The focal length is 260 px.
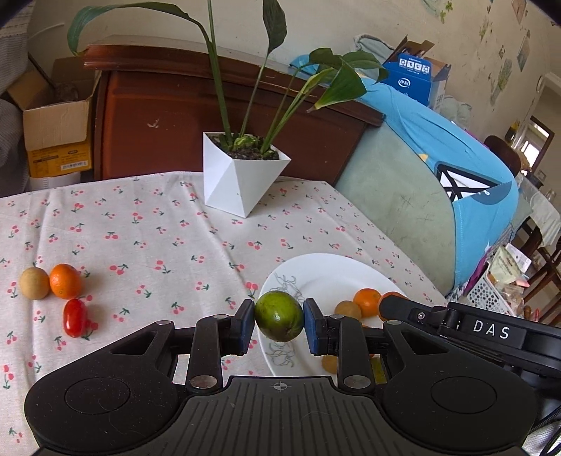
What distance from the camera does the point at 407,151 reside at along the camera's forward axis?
0.420 m

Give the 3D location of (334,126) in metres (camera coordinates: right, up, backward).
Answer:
(0.092, 0.202, -0.419)

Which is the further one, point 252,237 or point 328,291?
point 252,237

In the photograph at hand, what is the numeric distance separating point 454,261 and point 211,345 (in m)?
0.431

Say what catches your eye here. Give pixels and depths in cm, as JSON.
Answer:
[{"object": "red tomato", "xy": [74, 317], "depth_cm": 14.0}, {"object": "blue-covered cushion", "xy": [456, 168], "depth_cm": 35.1}, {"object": "white angular planter", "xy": [242, 175], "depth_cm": 28.3}, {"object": "green round fruit", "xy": [279, 316], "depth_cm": 14.0}, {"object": "dark wooden headboard", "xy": [168, 116], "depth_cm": 27.3}, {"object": "white plate", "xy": [326, 277], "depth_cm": 29.0}]

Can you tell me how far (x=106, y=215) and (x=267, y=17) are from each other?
30.0 centimetres

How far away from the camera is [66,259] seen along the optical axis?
0.183 metres

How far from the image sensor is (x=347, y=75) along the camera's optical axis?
130 mm

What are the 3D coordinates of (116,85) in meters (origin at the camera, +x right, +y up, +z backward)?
(-0.183, 0.174, -0.209)

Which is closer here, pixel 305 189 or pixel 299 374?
pixel 299 374

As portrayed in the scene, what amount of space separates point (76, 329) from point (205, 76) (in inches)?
11.03

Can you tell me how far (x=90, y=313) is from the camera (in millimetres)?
163

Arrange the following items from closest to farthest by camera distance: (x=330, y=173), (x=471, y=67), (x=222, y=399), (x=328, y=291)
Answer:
(x=222, y=399) < (x=328, y=291) < (x=330, y=173) < (x=471, y=67)

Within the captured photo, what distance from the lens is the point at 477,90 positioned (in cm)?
113.5

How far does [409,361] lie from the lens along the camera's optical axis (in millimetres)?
64

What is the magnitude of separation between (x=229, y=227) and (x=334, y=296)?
14.5 centimetres

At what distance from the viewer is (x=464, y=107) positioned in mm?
951

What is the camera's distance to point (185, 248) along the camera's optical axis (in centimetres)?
25.8
